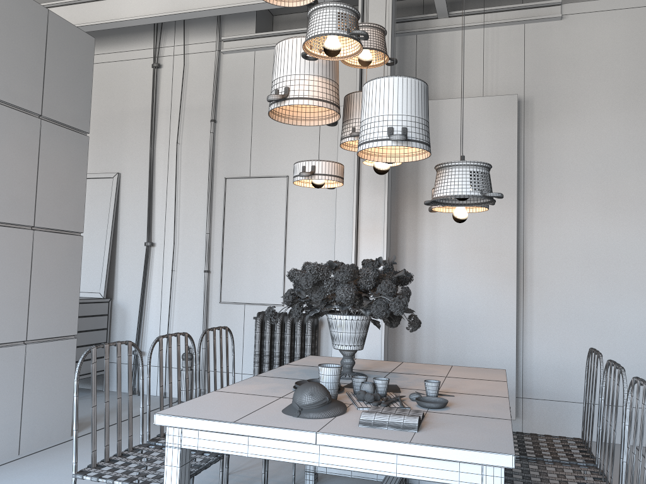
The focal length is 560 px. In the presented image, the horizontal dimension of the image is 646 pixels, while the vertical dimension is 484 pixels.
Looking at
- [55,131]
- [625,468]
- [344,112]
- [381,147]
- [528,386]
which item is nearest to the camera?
[625,468]

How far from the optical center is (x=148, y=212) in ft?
20.2

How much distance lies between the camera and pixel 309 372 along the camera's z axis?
9.96 ft

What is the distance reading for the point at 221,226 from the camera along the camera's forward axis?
5936mm

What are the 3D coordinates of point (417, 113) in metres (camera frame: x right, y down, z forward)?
(0.38, -0.52, 2.25)

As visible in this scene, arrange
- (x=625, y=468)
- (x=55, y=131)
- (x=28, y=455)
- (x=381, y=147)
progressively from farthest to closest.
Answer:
(x=55, y=131) → (x=28, y=455) → (x=381, y=147) → (x=625, y=468)

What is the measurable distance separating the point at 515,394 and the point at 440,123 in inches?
98.1

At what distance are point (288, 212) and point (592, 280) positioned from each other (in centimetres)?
290

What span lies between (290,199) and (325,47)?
3124 millimetres

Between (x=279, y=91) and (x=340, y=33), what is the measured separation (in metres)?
0.60

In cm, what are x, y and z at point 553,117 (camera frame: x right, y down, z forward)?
(208, -112, 504)

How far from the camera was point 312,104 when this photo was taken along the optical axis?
3.00 meters

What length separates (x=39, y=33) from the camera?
408 cm

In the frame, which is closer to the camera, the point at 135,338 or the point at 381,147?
the point at 381,147

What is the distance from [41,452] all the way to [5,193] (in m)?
1.86

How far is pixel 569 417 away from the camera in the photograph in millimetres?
4812

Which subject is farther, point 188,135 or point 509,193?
point 188,135

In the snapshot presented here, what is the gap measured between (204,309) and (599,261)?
3799 millimetres

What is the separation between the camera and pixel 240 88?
600 cm

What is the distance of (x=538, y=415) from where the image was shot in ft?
16.0

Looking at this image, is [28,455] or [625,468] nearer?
[625,468]

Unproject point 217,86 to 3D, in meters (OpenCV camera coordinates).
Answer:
(-1.14, -1.69, 6.08)

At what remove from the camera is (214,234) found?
596 centimetres
